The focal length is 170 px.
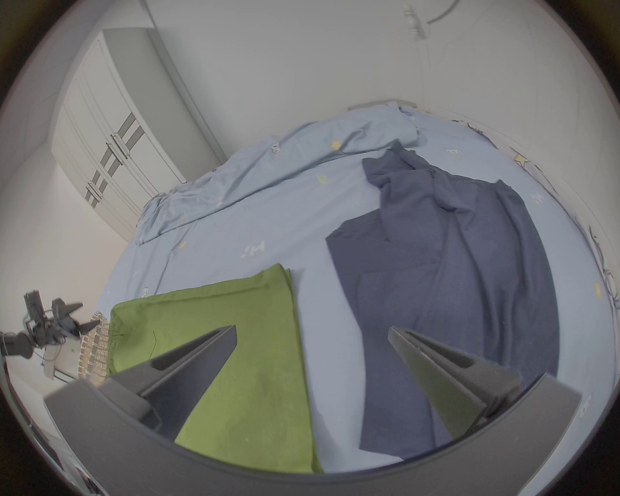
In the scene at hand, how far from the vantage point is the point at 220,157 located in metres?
1.317

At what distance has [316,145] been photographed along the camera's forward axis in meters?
0.440

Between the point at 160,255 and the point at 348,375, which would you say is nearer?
the point at 348,375

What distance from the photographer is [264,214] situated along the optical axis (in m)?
0.371

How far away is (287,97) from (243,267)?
4.429 feet

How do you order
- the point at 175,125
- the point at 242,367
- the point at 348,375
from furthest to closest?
the point at 175,125
the point at 242,367
the point at 348,375

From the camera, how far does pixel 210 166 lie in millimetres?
1206

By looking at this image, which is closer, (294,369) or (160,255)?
(294,369)

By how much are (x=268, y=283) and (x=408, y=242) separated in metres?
0.198

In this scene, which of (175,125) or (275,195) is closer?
(275,195)

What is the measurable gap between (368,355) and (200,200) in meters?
0.651

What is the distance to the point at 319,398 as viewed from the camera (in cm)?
13.5

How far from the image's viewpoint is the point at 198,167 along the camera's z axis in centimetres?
107.4

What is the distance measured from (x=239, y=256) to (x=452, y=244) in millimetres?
346

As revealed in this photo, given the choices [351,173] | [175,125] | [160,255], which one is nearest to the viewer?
[351,173]

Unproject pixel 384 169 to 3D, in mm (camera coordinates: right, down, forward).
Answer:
(151, -159, 301)

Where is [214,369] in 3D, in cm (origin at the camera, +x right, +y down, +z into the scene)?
(-4.6, 5.9, 6.3)

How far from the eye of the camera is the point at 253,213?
1.284 feet

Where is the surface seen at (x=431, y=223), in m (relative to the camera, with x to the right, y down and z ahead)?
(0.171, -0.035, 0.201)

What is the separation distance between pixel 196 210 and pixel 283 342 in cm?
56.0

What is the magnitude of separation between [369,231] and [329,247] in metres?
0.064

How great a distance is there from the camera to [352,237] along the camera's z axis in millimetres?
244

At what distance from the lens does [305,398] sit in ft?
0.441
